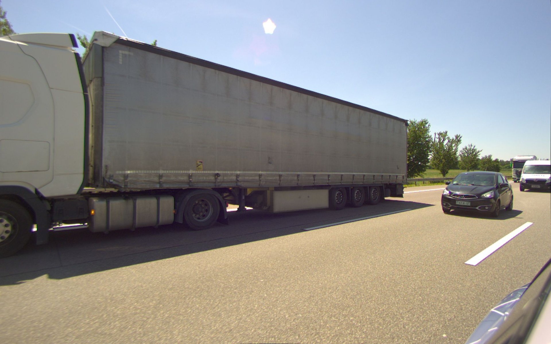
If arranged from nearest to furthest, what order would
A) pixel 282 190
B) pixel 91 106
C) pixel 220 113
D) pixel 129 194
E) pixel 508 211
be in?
pixel 91 106
pixel 129 194
pixel 220 113
pixel 282 190
pixel 508 211

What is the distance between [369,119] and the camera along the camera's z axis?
11.9 metres

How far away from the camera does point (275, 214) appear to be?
9.35 meters

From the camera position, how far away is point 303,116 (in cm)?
940

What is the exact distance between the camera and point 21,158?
489 cm

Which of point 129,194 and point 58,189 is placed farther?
point 129,194

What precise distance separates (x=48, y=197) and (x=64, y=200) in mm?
246

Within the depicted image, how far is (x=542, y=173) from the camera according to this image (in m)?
21.6

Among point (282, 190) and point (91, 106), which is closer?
point (91, 106)

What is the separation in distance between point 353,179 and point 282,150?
12.6 ft

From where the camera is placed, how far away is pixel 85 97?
18.0 ft

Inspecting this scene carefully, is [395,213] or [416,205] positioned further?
[416,205]

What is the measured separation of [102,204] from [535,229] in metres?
10.0

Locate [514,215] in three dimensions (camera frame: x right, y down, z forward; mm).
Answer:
(8005, 1481, 9376)

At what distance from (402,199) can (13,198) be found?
14.2 m

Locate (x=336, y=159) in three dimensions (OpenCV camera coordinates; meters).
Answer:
(2.39, -0.34, 10.50)

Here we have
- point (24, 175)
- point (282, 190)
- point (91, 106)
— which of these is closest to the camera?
point (24, 175)

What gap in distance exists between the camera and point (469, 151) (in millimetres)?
61412

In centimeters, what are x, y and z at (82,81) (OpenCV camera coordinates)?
(-365, -161, 549)

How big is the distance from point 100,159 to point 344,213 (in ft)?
24.0

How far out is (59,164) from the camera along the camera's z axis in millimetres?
5233

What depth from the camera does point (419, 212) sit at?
1004cm

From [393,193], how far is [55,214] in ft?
42.6
